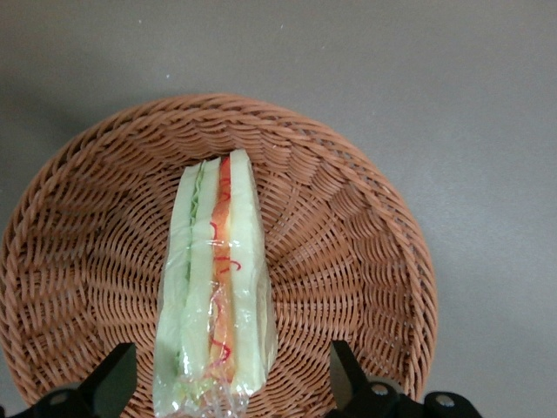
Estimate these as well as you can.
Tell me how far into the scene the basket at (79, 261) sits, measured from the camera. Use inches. 10.1 in
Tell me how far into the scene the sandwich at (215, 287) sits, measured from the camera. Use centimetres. 16.5 cm
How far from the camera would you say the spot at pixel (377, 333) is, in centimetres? 24.7 cm
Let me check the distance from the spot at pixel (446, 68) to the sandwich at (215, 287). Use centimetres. 22.2 cm
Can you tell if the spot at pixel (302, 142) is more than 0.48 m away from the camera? no
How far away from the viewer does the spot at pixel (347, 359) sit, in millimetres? 129 mm
